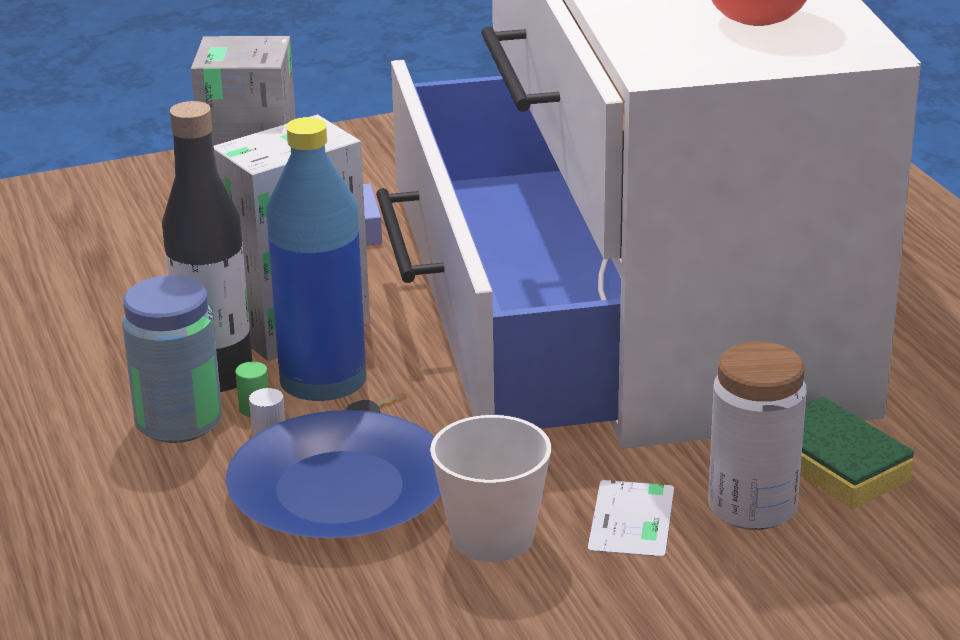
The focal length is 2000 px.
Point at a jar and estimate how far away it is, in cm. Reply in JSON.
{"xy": [757, 435], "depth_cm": 136.7}
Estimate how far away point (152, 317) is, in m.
1.464
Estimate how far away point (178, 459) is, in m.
1.504
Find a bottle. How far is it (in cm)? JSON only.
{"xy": [207, 236], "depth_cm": 151.6}
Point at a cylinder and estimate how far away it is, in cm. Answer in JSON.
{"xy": [249, 383], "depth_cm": 153.7}
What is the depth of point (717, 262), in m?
1.439
